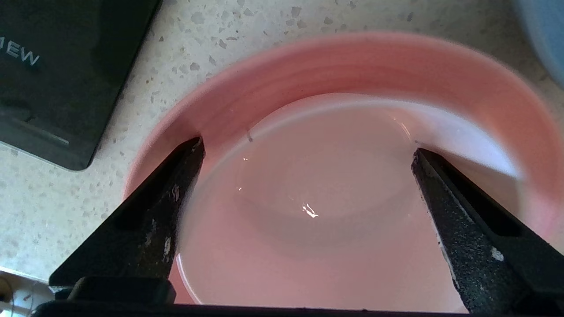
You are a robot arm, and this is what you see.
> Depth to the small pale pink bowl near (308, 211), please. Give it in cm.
14.1
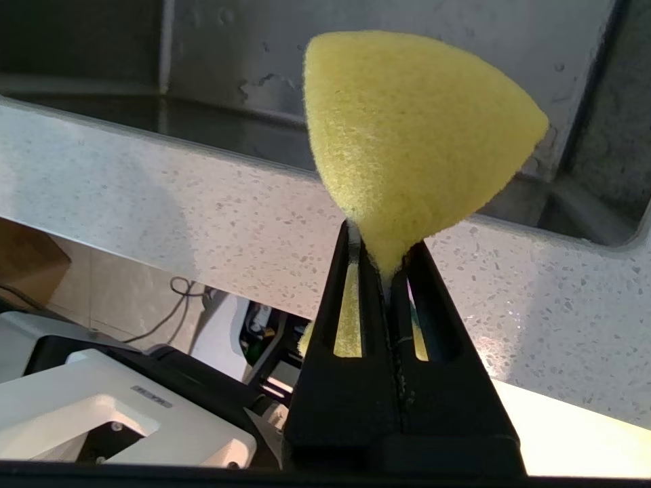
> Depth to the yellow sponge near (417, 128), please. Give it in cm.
10.2
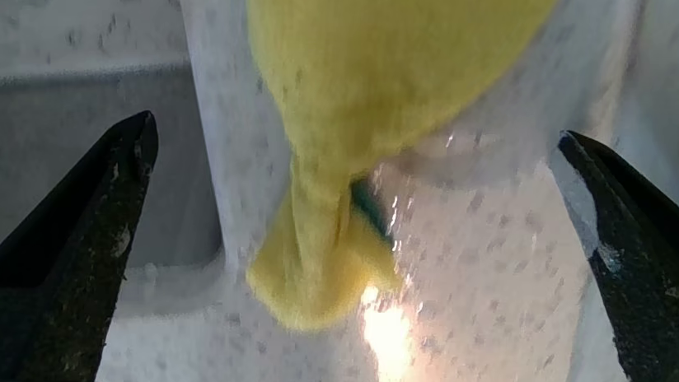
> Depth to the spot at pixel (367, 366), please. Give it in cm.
17.8
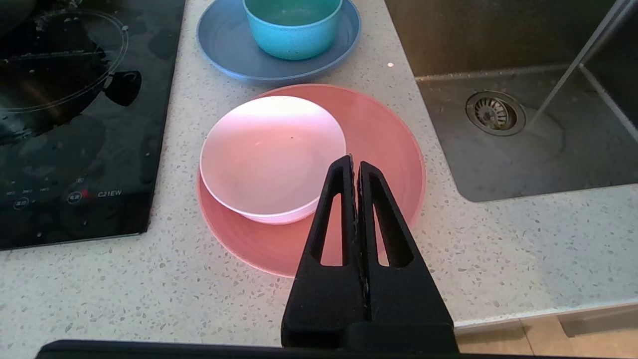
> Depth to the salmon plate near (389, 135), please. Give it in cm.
32.0
